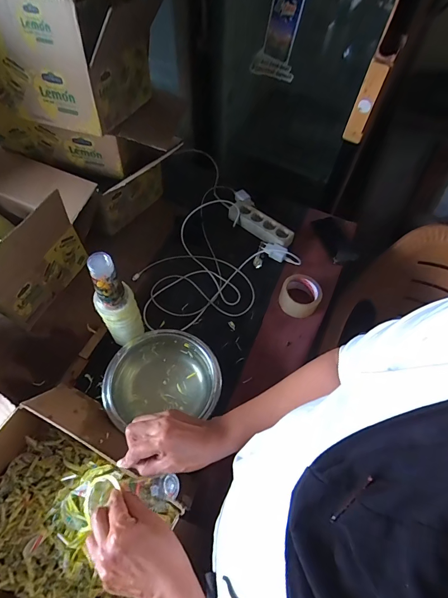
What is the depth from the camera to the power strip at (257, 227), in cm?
96.7
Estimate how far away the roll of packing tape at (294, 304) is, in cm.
84.0
